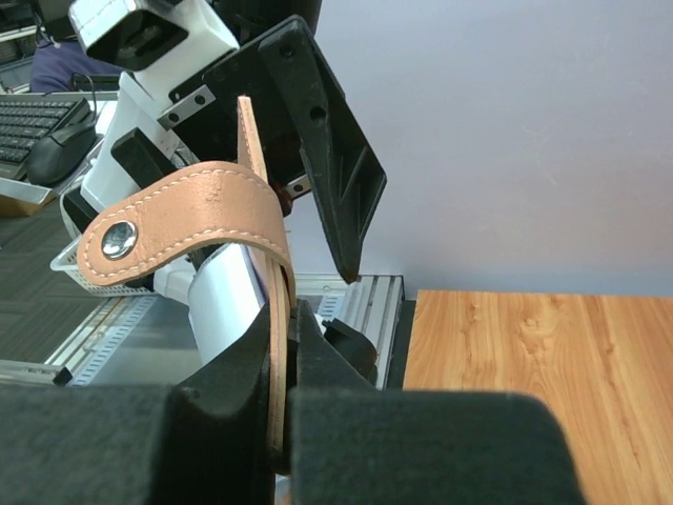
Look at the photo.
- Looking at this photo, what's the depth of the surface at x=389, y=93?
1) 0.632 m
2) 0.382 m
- 1
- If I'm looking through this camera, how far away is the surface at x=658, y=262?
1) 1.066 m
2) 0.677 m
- 2
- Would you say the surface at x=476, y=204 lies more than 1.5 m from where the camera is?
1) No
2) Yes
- 1
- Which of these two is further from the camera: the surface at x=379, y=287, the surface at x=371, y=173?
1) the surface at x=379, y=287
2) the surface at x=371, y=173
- 1
